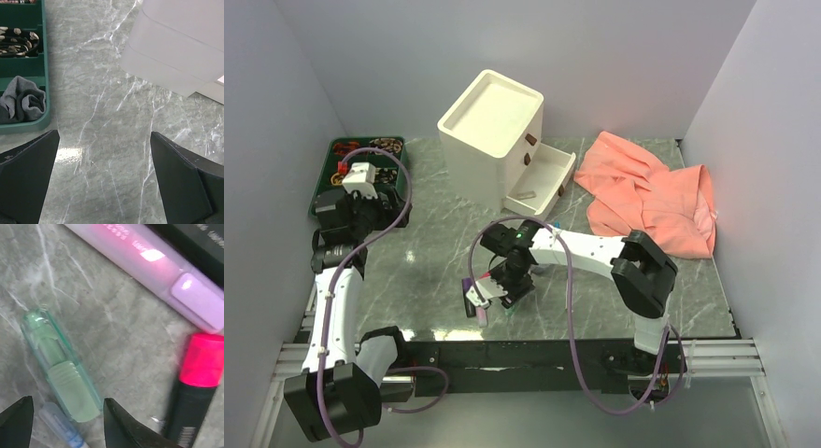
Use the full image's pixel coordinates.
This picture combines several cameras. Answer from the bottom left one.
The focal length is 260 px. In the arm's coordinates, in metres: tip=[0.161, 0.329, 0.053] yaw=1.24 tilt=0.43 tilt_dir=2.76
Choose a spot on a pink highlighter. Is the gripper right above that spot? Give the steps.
Pink highlighter: pixel (151, 268)
Where the gripper would land: (67, 374)
Error right in the image: about 0.047 m
Error up in the image: about 0.069 m
Image right, in the arm's axes = (cos(yaw), sin(yaw)) = (cos(1.24), sin(1.24)) = (0.325, 0.946)
Image up, in the arm's axes = (-sin(yaw), cos(yaw)) = (-0.946, 0.325)
Move = error right * image right + error up * image up = 0.047 * (0.325, 0.946) + 0.069 * (-0.946, 0.325) = (-0.050, 0.067) m
New position = tip + move = (0.161, 0.329) + (-0.050, 0.067) = (0.111, 0.396) m
Distance to move = sqrt((-0.050)^2 + 0.067^2) = 0.084 m
Lined up (within 0.02 m)? 0.084 >= 0.02, so no
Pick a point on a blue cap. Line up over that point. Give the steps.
Blue cap: pixel (72, 439)
Where the gripper would land: (67, 374)
Error right in the image: about 0.002 m
Error up in the image: about -0.052 m
Image right, in the arm's axes = (cos(yaw), sin(yaw)) = (cos(1.24), sin(1.24)) = (0.325, 0.946)
Image up, in the arm's axes = (-sin(yaw), cos(yaw)) = (-0.946, 0.325)
Move = error right * image right + error up * image up = 0.002 * (0.325, 0.946) + (-0.052) * (-0.946, 0.325) = (0.050, -0.015) m
New position = tip + move = (0.161, 0.329) + (0.050, -0.015) = (0.211, 0.314) m
Distance to move = sqrt(0.050^2 + (-0.015)^2) = 0.052 m
Already lined up (within 0.02 m)? 0.052 >= 0.02, so no
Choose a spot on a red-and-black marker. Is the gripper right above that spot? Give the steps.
Red-and-black marker: pixel (199, 381)
Where the gripper would land: (67, 374)
Error right in the image: about 0.085 m
Error up in the image: about 0.001 m
Image right, in the arm's axes = (cos(yaw), sin(yaw)) = (cos(1.24), sin(1.24)) = (0.325, 0.946)
Image up, in the arm's axes = (-sin(yaw), cos(yaw)) = (-0.946, 0.325)
Move = error right * image right + error up * image up = 0.085 * (0.325, 0.946) + 0.001 * (-0.946, 0.325) = (0.027, 0.081) m
New position = tip + move = (0.161, 0.329) + (0.027, 0.081) = (0.188, 0.410) m
Distance to move = sqrt(0.027^2 + 0.081^2) = 0.085 m
Lined up (within 0.02 m)? 0.085 >= 0.02, so no
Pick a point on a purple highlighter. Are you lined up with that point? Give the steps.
Purple highlighter: pixel (222, 244)
Where the gripper would land: (67, 374)
Error right in the image: about 0.083 m
Error up in the image: about 0.081 m
Image right, in the arm's axes = (cos(yaw), sin(yaw)) = (cos(1.24), sin(1.24)) = (0.325, 0.946)
Image up, in the arm's axes = (-sin(yaw), cos(yaw)) = (-0.946, 0.325)
Move = error right * image right + error up * image up = 0.083 * (0.325, 0.946) + 0.081 * (-0.946, 0.325) = (-0.050, 0.105) m
New position = tip + move = (0.161, 0.329) + (-0.050, 0.105) = (0.111, 0.434) m
Distance to move = sqrt((-0.050)^2 + 0.105^2) = 0.116 m
Lined up (within 0.02 m)? 0.116 >= 0.02, so no
